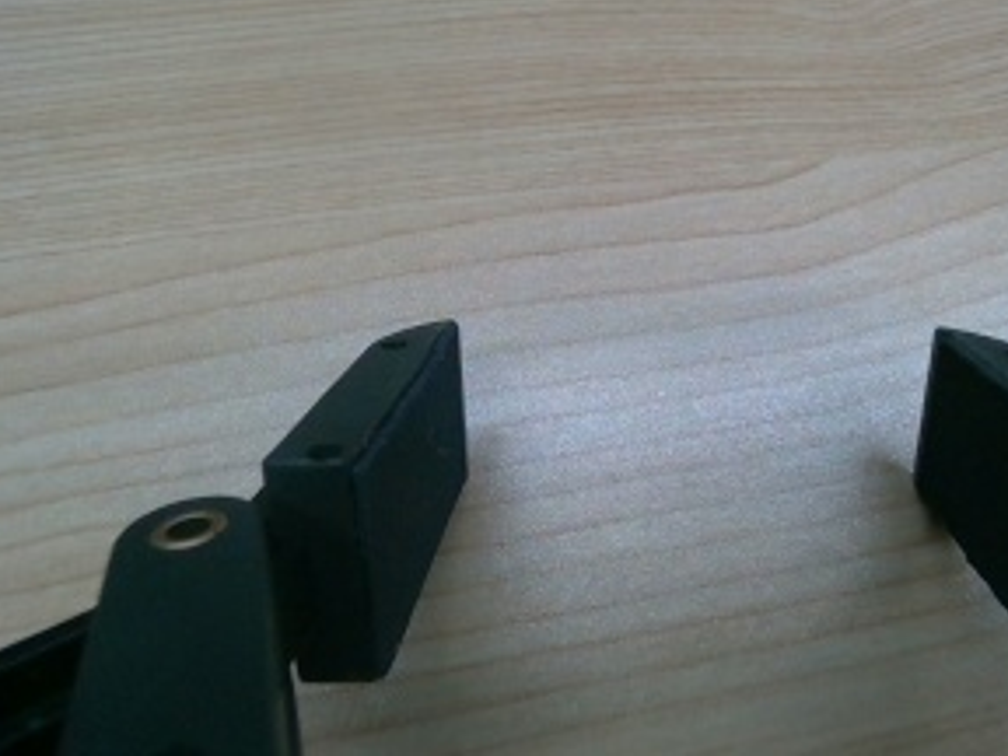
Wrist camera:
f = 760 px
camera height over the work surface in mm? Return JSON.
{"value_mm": 107}
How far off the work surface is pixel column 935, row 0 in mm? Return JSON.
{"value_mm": 0}
